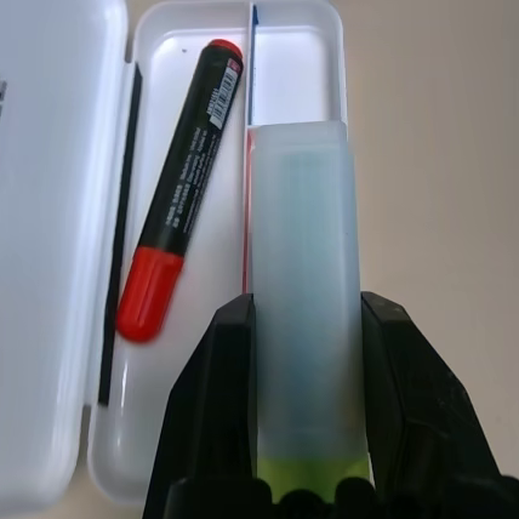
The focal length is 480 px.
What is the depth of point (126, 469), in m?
0.159
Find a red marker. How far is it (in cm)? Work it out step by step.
Position in the image: (180, 207)
Edge pixels: (157, 185), (201, 198)
Span in the image = √((201 - 157)² + (198 - 185)²) = 46 px
Real span ≈ 1.7 cm
Distance from the camera = focal length × real span / span in the image = 480 × 1.7 / 46 = 17.7 cm
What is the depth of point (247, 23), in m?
0.208
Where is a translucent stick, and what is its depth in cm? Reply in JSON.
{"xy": [301, 304], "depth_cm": 11.5}
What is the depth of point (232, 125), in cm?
19.6
